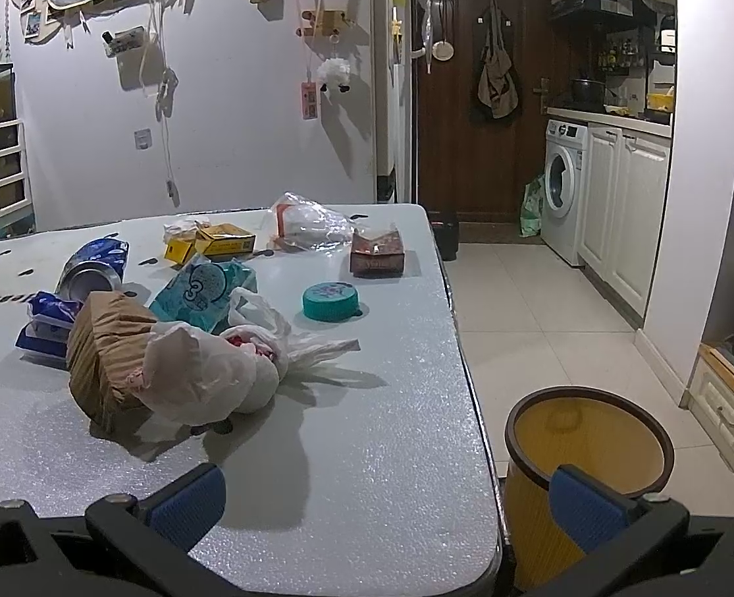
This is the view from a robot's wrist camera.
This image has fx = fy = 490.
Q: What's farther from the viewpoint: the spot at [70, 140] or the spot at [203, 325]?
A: the spot at [70, 140]
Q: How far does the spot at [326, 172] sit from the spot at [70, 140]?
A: roughly 0.83 m
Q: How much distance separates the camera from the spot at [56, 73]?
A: roughly 1.20 m
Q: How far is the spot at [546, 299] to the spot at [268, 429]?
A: roughly 2.21 m
